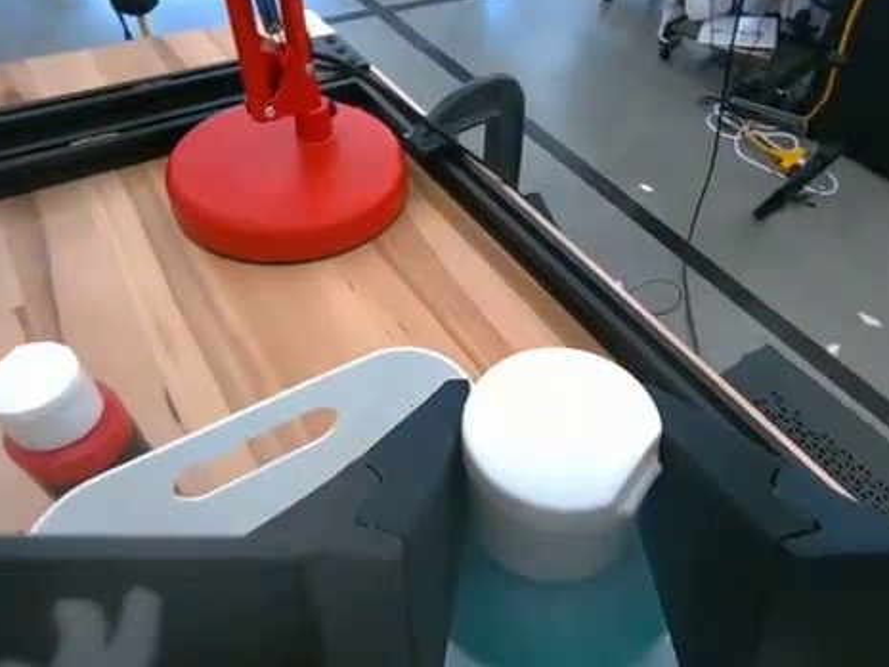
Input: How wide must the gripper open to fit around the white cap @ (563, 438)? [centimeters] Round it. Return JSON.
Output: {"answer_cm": 3}
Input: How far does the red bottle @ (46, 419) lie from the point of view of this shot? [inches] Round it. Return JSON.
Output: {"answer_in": 7}
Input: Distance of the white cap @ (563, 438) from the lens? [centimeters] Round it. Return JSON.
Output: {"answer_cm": 8}
